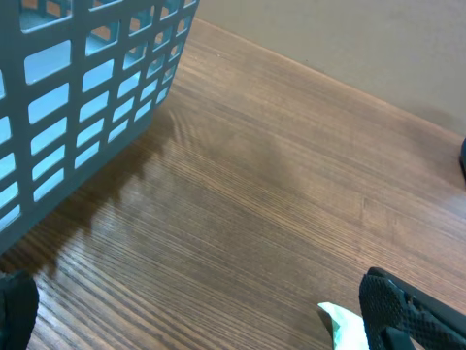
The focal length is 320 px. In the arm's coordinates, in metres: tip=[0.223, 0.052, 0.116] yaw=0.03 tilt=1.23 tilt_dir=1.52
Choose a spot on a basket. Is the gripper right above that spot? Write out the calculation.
Basket: pixel (13, 150)
Spot straight below the gripper: below the image
Gap right in the image: about -0.084 m
Gap up in the image: about 0.069 m
Image right, in the arm's axes = (cos(yaw), sin(yaw)) = (cos(0.03), sin(0.03)) = (1.000, 0.030)
Image up, in the arm's axes = (-sin(yaw), cos(yaw)) = (-0.030, 1.000)
Move = gap right * image right + gap up * image up = -0.084 * (1.000, 0.030) + 0.069 * (-0.030, 1.000) = (-0.086, 0.066) m
Goal = tip + move = (0.223, 0.052) + (-0.086, 0.066) = (0.137, 0.118) m
Length of the move = sqrt((-0.086)^2 + 0.066^2) = 0.108 m
Lined up (within 0.02 m)? 0.108 >= 0.02, so no
